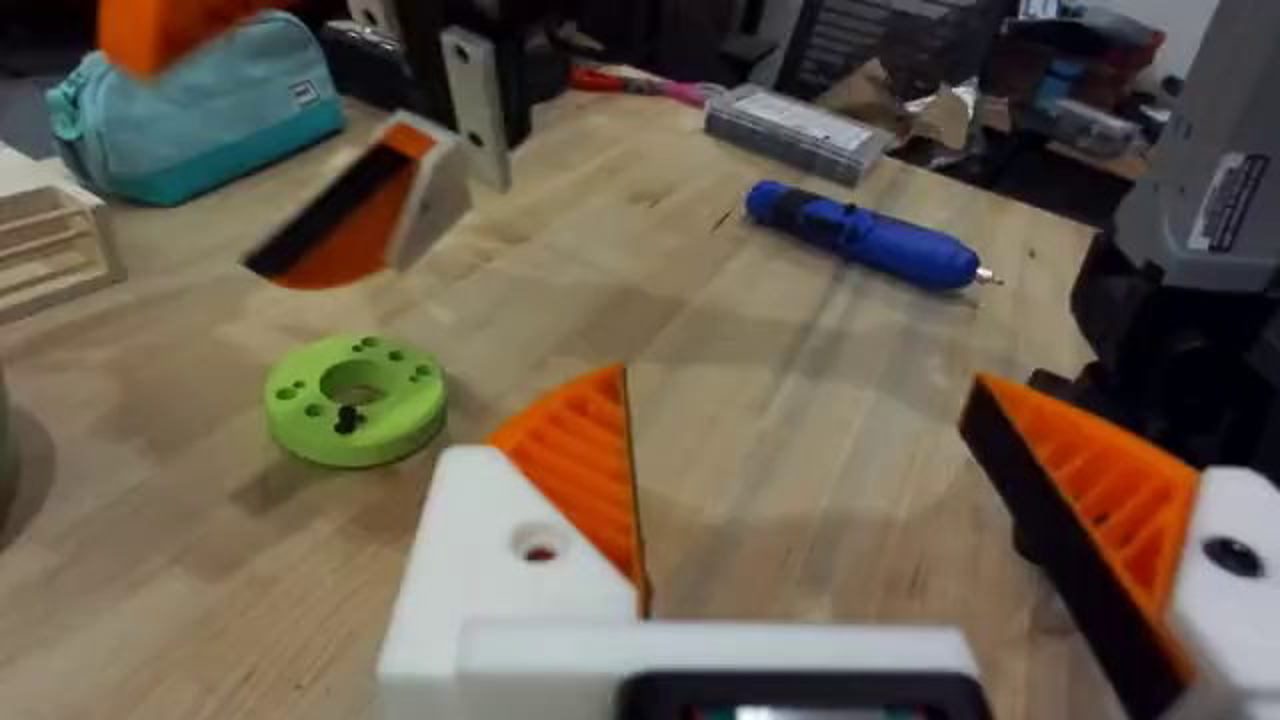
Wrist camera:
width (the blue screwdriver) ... 42 mm
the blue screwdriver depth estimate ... 605 mm
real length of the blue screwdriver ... 240 mm
